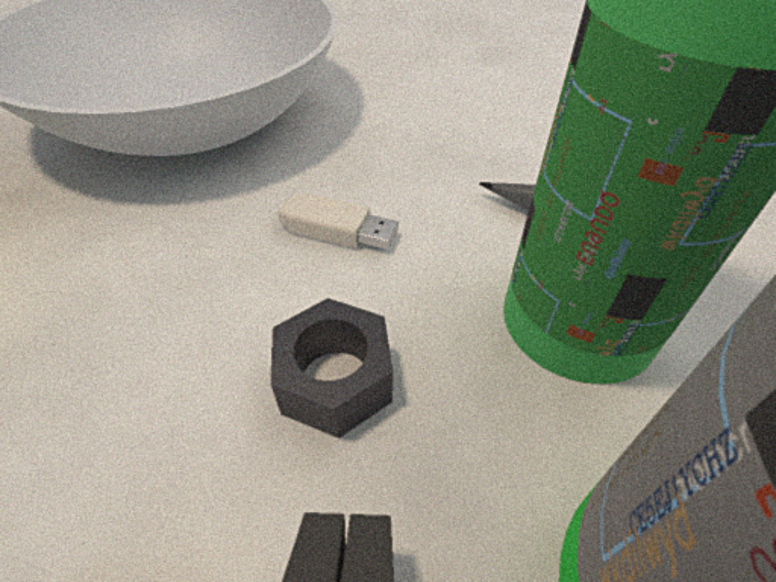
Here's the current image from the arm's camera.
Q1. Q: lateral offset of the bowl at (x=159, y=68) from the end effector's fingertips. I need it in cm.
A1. 12.5 cm to the left

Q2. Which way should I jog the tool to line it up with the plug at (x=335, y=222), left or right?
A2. Left

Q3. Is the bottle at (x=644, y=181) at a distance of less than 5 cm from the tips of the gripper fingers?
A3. Nope

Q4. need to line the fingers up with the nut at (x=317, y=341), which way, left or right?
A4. Left

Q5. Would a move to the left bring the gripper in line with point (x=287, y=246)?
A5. Yep

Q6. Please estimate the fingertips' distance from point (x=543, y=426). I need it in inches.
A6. 2.5 in

